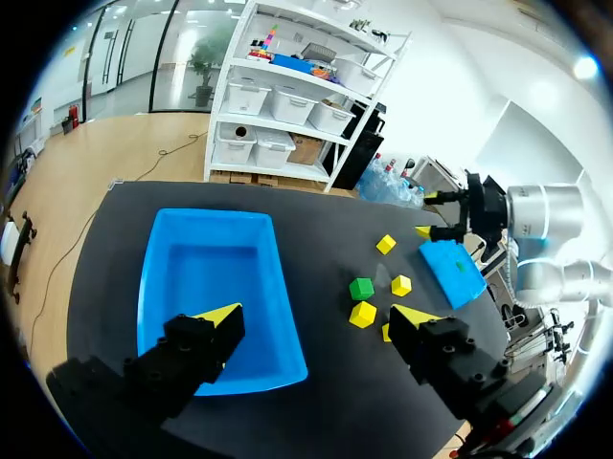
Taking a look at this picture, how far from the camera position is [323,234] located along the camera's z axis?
42.1 cm

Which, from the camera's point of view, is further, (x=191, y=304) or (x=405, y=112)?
(x=405, y=112)

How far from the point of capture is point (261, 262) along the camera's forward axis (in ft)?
0.974

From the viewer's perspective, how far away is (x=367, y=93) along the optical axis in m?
1.255

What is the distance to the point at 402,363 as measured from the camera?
280 millimetres

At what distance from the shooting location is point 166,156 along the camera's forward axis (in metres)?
1.383

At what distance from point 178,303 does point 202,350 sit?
0.710 ft

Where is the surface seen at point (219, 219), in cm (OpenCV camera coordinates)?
(-13.4, -2.0, 26.0)

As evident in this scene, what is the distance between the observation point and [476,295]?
381 mm

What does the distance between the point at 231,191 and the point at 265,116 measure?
3.773ft

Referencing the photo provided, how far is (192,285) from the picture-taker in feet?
0.793

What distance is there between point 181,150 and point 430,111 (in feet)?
9.234

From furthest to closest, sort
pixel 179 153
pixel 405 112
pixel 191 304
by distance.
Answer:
pixel 405 112
pixel 179 153
pixel 191 304

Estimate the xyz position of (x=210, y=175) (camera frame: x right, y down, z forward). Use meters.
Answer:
(-0.847, -0.470, 1.416)

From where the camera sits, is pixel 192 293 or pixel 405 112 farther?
pixel 405 112

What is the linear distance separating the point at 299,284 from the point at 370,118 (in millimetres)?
1809

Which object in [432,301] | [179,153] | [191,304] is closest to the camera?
[191,304]

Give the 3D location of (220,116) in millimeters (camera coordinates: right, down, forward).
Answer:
(-630, -782, 1065)

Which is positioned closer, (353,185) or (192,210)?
(192,210)

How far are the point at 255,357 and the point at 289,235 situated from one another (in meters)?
0.229

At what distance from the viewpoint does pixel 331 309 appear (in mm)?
313

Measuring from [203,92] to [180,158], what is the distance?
1389 mm

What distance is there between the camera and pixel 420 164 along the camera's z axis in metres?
2.436
